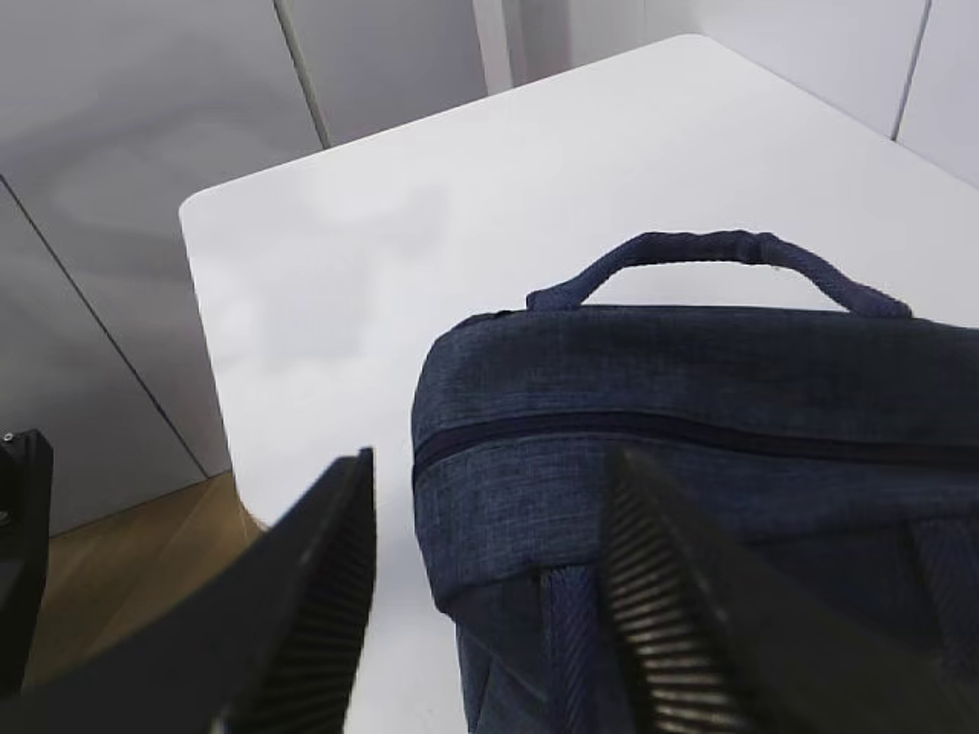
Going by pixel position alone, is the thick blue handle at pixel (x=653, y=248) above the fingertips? Yes
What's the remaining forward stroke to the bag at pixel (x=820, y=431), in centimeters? 11.5 centimeters
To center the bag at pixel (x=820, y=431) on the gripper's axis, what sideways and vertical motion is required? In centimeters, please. Right 11.4 centimeters; down 6.0 centimeters
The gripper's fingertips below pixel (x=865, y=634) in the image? No
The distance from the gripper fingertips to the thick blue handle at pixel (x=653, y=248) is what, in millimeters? 257 millimeters
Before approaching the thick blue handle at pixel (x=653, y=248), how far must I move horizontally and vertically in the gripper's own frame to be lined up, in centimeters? Right 8.5 centimeters; down 3.5 centimeters
